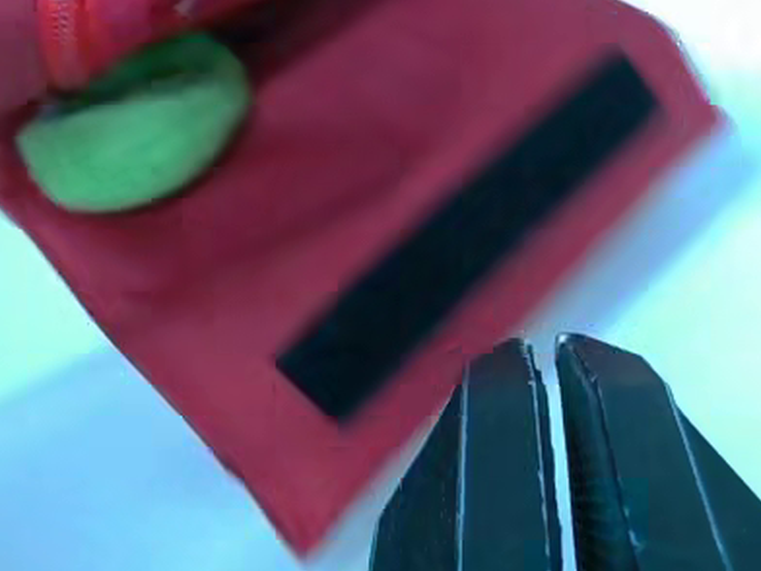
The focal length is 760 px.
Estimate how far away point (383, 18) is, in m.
0.208
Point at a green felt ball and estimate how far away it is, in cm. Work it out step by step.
Pixel: (154, 123)
Edge pixels: (45, 195), (241, 66)
Span in pixels = √((241 - 45)² + (195 - 66)²) = 235 px
Physical span ≈ 5.8 cm
Depth = focal length · physical span / span in pixels = 760 · 5.8 / 235 = 18.8 cm
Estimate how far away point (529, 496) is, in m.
0.066
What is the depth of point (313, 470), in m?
0.171
